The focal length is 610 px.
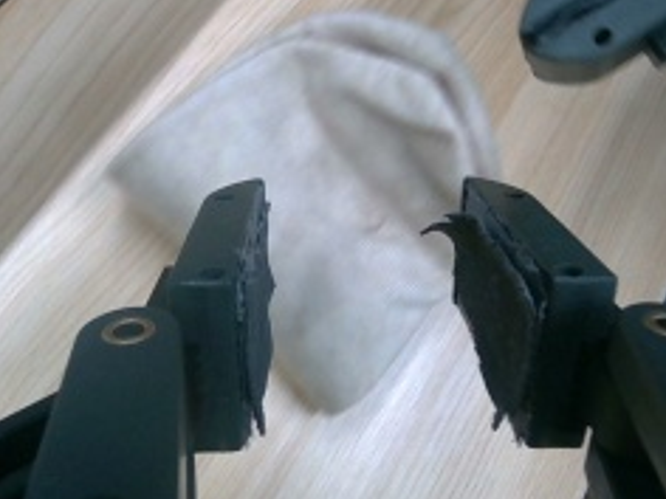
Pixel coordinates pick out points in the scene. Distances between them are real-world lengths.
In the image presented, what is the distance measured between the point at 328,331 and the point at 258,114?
0.067 metres

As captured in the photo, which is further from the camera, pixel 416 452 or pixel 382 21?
pixel 382 21

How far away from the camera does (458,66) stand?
204mm

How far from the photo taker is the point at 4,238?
6.08 inches

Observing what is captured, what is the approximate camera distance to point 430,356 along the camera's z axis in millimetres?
182

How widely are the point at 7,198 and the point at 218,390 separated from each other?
0.113 meters

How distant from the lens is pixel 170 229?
166 mm

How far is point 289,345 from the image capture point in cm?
17.0

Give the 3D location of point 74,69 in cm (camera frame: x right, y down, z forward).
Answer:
(-7.2, -5.0, 16.9)

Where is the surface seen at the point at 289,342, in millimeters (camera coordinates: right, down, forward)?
(-12, 26, 170)

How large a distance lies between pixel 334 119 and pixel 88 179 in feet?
0.240

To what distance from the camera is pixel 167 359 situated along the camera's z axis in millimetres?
66

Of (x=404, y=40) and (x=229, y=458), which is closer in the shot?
(x=229, y=458)

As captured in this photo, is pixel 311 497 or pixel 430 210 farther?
pixel 430 210

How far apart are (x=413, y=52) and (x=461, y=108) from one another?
0.024m

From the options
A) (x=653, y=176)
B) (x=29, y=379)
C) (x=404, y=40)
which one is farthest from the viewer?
(x=653, y=176)

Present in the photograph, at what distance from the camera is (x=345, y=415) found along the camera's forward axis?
171 millimetres

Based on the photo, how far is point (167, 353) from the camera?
0.220 feet

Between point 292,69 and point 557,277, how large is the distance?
129mm

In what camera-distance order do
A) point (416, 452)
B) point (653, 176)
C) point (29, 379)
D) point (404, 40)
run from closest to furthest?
point (29, 379) < point (416, 452) < point (404, 40) < point (653, 176)

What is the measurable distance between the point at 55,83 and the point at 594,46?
0.136m

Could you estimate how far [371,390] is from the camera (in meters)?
0.175

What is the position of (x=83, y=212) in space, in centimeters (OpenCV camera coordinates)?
(-6.6, -1.0, 16.1)
